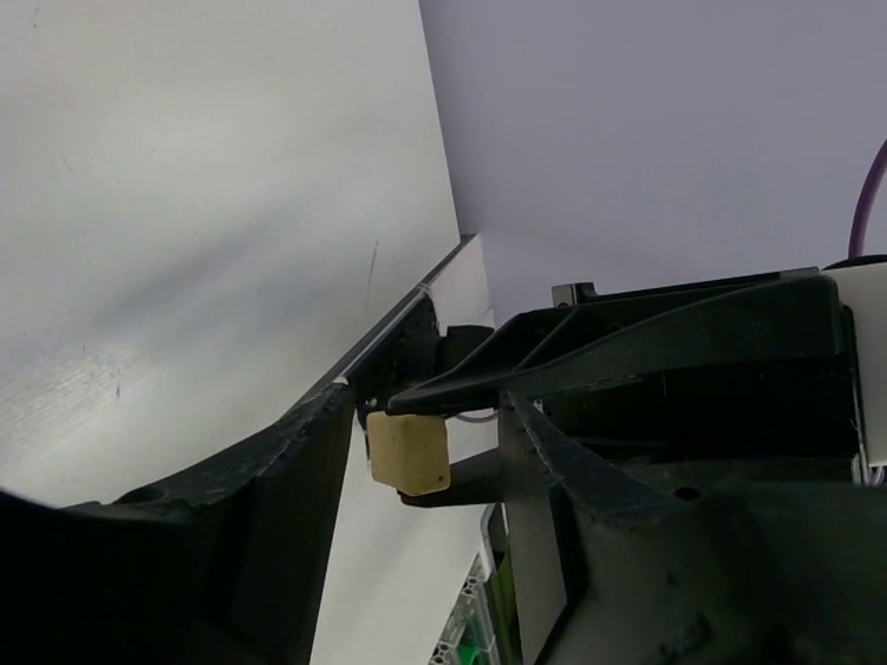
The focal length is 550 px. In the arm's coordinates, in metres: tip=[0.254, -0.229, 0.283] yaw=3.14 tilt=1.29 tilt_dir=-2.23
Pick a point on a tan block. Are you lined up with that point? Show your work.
Tan block: pixel (409, 452)
Going straight down, the gripper lands at: (421, 398)
Error right in the picture ≈ -0.007 m
Error up in the picture ≈ -0.014 m
Picture right, in the arm's axes = (cos(yaw), sin(yaw)) = (cos(3.14), sin(3.14)) = (-1.000, 0.002)
Picture up, in the arm's axes = (-sin(yaw), cos(yaw)) = (-0.002, -1.000)
Move = error right * picture right + error up * picture up = -0.007 * (-1.000, 0.002) + (-0.014) * (-0.002, -1.000) = (0.007, 0.014) m
New position = tip + move = (0.254, -0.229) + (0.007, 0.014) = (0.261, -0.215) m
Distance to move = sqrt(0.007^2 + 0.014^2) = 0.016 m
Lined up (within 0.02 m)? 0.016 < 0.02, so yes
